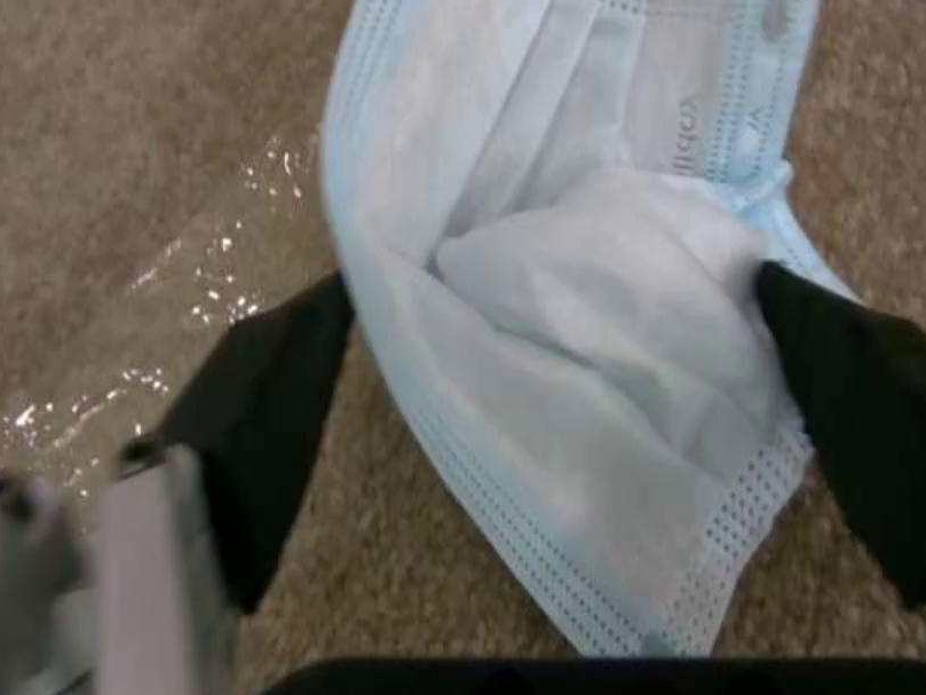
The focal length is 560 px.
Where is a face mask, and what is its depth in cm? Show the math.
Position in the image: (539, 84)
Edge pixels: (345, 268), (825, 268)
Size in the image = 825 − 345 = 480 px
Physical size ≈ 11.7 cm
Distance = focal length × physical size / size in the image = 560 × 11.7 / 480 = 13.7 cm
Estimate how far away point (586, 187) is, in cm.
14.0
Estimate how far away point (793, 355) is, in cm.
11.7
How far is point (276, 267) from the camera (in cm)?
15.3
